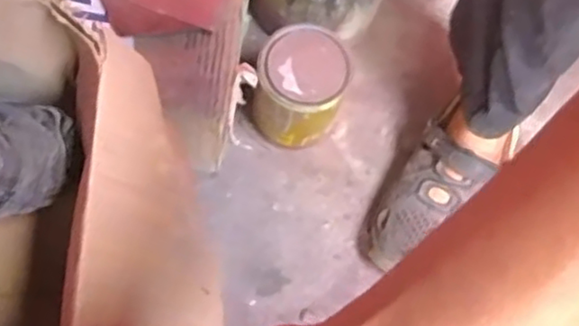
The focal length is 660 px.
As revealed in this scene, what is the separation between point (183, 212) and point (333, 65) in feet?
0.958

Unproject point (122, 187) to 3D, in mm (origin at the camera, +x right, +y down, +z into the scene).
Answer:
(-109, 16, 422)

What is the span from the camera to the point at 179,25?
656 millimetres

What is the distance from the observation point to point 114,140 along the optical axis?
0.420m

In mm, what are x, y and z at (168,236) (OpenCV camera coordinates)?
(-85, 51, 459)

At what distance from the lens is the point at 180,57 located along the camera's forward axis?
649 millimetres

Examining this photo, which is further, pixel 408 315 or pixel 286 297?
pixel 286 297

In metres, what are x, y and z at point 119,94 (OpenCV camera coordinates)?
(-0.114, -0.046, 0.432)

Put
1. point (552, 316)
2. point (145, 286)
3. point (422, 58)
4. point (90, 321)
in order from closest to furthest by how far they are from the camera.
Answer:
point (552, 316) → point (90, 321) → point (145, 286) → point (422, 58)

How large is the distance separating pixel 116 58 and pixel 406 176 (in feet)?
1.414

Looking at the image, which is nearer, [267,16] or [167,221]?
[167,221]

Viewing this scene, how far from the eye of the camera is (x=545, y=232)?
0.200m

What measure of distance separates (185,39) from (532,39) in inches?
12.80

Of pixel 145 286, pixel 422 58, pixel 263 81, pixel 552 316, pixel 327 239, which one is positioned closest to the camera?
pixel 552 316

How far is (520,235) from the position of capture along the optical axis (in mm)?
205

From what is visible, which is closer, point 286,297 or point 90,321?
point 90,321

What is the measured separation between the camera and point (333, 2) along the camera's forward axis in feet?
2.445

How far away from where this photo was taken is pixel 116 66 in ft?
1.416

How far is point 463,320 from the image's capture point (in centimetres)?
20.4

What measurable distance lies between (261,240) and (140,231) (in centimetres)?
35.9

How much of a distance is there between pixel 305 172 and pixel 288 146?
0.043 m

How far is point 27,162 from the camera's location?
1.427 feet

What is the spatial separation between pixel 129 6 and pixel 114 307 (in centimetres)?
35.9
